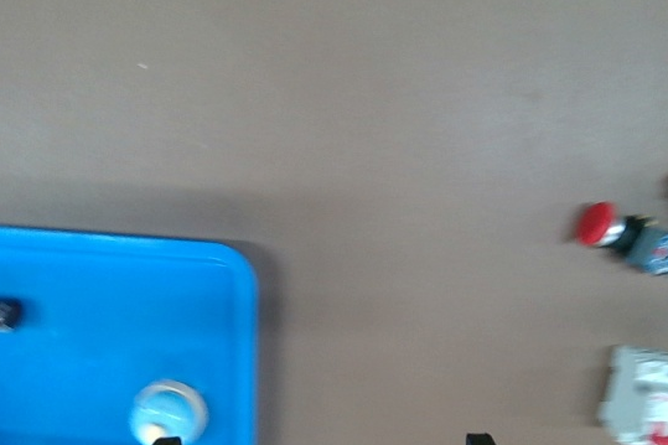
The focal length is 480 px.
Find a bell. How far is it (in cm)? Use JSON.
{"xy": [167, 413], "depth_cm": 43.0}
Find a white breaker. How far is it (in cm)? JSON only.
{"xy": [651, 398], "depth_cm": 37.5}
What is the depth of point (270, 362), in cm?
45.2
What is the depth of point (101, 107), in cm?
41.0
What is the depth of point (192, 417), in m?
0.441
